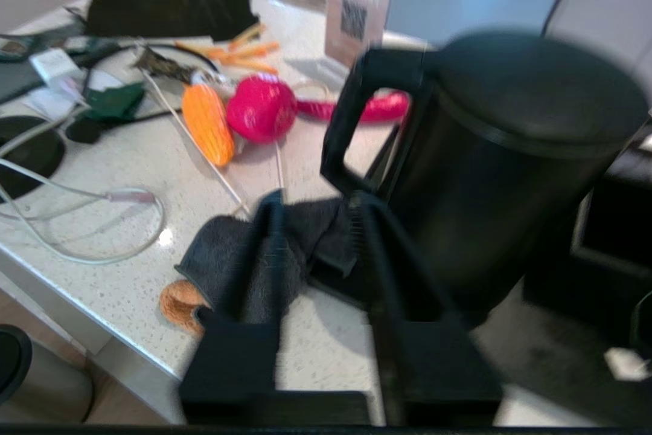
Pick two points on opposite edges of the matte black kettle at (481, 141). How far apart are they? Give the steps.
Actual size: about 16.9 cm
Edge pixels: (369, 51), (570, 213)
Size in pixels = sqrt((570 - 369)^2 + (213 - 51)^2) = 258 px
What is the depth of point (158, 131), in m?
0.495
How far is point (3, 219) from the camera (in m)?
0.408
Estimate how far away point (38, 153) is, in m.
0.447
